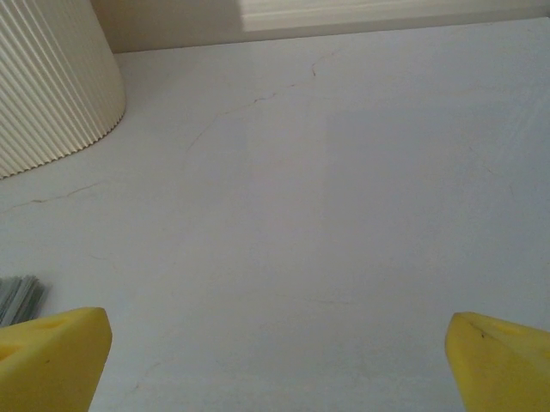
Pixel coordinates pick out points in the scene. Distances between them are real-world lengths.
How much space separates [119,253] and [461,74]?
1.023 ft

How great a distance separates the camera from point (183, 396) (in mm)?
151

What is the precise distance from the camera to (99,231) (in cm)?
21.9

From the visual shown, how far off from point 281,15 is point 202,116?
186mm

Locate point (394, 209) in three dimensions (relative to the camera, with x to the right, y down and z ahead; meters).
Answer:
(0.074, 0.002, 0.207)

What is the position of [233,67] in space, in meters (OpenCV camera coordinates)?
(-0.041, -0.141, 0.342)

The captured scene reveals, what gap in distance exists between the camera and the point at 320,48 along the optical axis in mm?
352

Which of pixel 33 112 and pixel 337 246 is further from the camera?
pixel 33 112

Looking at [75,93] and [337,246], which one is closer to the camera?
[337,246]

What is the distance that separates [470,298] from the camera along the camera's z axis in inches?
6.58

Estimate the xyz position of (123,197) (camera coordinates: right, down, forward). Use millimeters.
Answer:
(-105, -6, 237)

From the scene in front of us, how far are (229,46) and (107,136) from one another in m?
0.174

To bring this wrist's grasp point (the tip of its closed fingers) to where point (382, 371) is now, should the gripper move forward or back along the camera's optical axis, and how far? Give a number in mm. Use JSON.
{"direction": "forward", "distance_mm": 56}

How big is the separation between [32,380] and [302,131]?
22.9cm

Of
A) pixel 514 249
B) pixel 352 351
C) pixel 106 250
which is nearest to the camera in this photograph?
pixel 352 351

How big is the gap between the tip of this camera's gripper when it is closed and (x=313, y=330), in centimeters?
7.8

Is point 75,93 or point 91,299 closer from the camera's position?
point 91,299

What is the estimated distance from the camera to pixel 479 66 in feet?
0.990

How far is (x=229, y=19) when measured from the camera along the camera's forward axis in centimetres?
39.4

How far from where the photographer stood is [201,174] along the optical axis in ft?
0.800

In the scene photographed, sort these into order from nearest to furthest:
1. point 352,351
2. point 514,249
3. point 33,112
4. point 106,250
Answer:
point 352,351 < point 514,249 < point 106,250 < point 33,112

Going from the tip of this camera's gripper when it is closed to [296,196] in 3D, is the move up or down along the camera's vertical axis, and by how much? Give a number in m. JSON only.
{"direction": "up", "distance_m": 0.040}

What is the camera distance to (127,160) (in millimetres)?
262

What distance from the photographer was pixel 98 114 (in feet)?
0.887

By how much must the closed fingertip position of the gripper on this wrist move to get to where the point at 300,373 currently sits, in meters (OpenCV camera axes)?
(0.011, 0.042, 0.058)

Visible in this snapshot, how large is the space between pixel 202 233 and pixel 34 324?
0.129 meters
